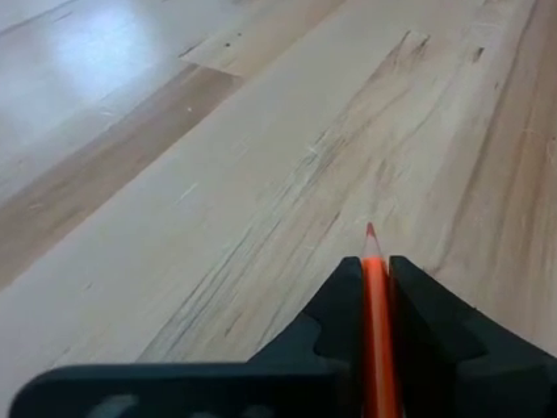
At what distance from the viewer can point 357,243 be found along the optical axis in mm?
118

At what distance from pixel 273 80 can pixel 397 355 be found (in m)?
0.126

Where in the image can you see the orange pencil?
(377, 345)

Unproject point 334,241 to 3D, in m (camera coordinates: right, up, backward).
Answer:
(0.016, -0.009, -0.120)

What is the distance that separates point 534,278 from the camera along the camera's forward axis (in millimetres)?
107

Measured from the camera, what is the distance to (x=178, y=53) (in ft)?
0.642

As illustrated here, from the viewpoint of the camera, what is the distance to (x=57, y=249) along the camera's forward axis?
125mm

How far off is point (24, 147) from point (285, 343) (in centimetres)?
13.2

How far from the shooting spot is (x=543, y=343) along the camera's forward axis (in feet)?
0.310

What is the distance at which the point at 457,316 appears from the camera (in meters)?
0.069

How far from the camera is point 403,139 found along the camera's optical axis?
0.147 metres

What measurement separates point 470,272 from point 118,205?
0.341 feet

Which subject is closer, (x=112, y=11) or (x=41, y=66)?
(x=41, y=66)

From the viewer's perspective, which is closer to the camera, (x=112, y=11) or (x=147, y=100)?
(x=147, y=100)

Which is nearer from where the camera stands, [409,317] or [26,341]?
[409,317]

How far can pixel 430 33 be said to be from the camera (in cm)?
19.9

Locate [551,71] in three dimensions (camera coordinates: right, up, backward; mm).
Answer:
(121, 61, -173)

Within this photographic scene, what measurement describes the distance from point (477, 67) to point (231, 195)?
125 mm
